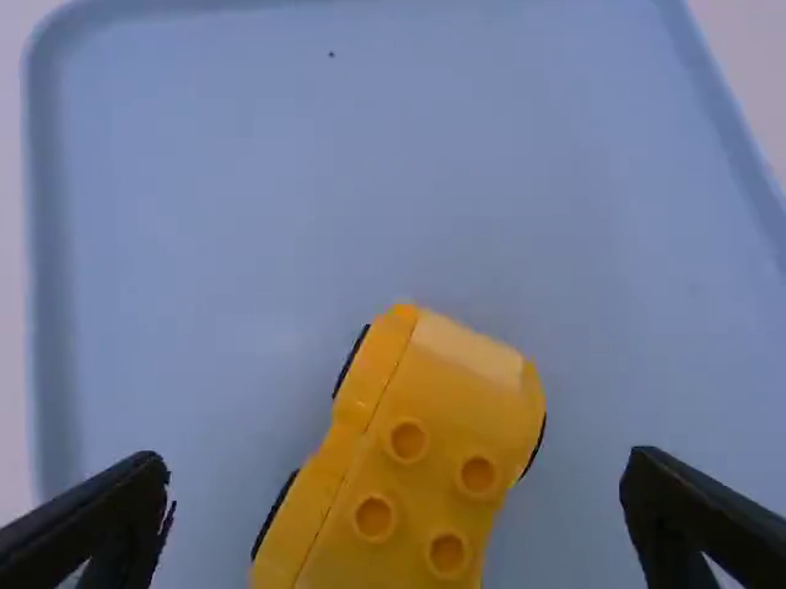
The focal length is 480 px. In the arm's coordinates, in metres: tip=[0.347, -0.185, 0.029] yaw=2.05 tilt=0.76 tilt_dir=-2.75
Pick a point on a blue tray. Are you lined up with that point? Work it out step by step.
Blue tray: pixel (247, 184)
Spot straight below the gripper: (391, 472)
Offset right in the image ≈ -0.053 m
Offset up in the image ≈ 0.103 m
Image right, in the arm's axes = (cos(yaw), sin(yaw)) = (cos(2.05), sin(2.05)) = (-0.461, 0.887)
Image up, in the arm's axes = (-sin(yaw), cos(yaw)) = (-0.887, -0.461)
Move = offset right × image right + offset up × image up = -0.053 × (-0.461, 0.887) + 0.103 × (-0.887, -0.461) = (-0.067, -0.094) m
New position = tip + move = (0.347, -0.185) + (-0.067, -0.094) = (0.280, -0.279) m
Length of the move = √((-0.067)² + (-0.094)²) = 0.115 m
Lined up (within 0.02 m)? 0.115 ≥ 0.02, so no
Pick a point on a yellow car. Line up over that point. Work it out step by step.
Yellow car: pixel (424, 492)
Spot straight below the gripper: (391, 472)
Offset right in the image ≈ 0.008 m
Offset up in the image ≈ -0.004 m
Image right, in the arm's axes = (cos(yaw), sin(yaw)) = (cos(2.05), sin(2.05)) = (-0.461, 0.887)
Image up, in the arm's axes = (-sin(yaw), cos(yaw)) = (-0.887, -0.461)
Move = offset right × image right + offset up × image up = 0.008 × (-0.461, 0.887) + (-0.004) × (-0.887, -0.461) = (0.000, 0.009) m
New position = tip + move = (0.347, -0.185) + (0.000, 0.009) = (0.347, -0.176) m
Length of the move = √(0.000² + 0.009²) = 0.009 m
Lined up before moving (within 0.02 m)? 0.009 < 0.02, so yes
